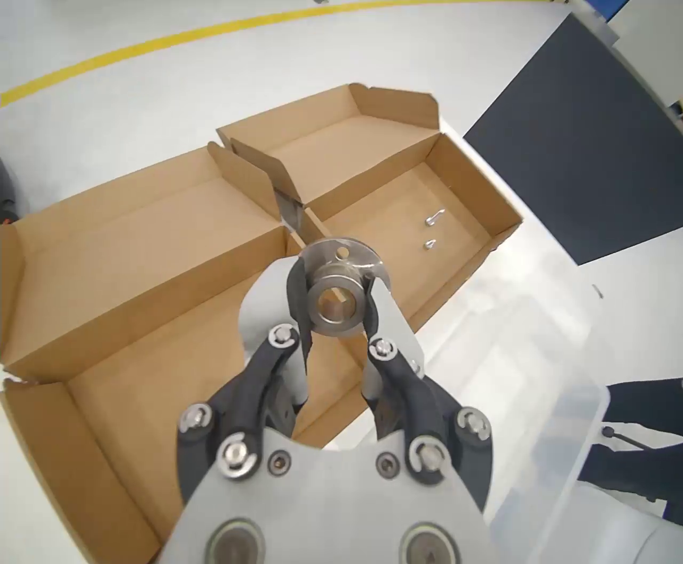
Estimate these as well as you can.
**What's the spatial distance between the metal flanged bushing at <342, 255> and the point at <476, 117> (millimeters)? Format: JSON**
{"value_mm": 2508}

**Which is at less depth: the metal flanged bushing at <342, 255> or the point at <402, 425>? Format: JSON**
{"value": "point at <402, 425>"}

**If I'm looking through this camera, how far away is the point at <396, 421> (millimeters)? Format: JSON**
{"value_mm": 75}

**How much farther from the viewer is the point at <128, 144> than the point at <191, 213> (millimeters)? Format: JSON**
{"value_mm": 786}

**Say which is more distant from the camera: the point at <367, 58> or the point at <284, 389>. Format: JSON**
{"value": "point at <367, 58>"}

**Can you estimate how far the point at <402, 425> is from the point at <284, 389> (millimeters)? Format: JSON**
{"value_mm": 39}

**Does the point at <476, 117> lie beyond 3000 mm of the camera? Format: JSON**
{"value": false}

